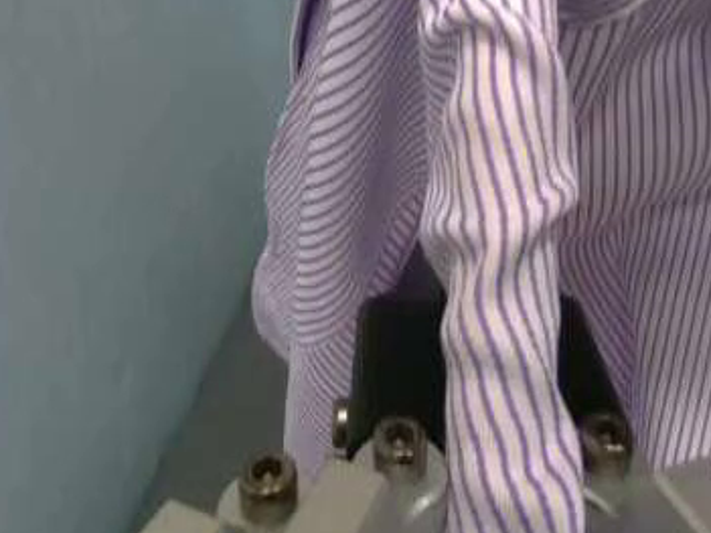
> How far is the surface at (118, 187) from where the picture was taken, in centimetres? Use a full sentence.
In this image, the depth of the surface at (118, 187) is roughly 55.1 cm.
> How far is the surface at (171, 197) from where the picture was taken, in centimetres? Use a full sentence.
In this image, the depth of the surface at (171, 197) is roughly 60.8 cm.
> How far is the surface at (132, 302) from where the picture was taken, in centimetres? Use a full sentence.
In this image, the depth of the surface at (132, 302) is roughly 57.5 cm.
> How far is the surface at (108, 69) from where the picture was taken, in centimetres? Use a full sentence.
In this image, the depth of the surface at (108, 69) is roughly 53.8 cm.
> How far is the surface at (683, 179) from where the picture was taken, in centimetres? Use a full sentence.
In this image, the depth of the surface at (683, 179) is roughly 15.3 cm.
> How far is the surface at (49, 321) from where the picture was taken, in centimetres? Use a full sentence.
In this image, the depth of the surface at (49, 321) is roughly 50.1 cm.
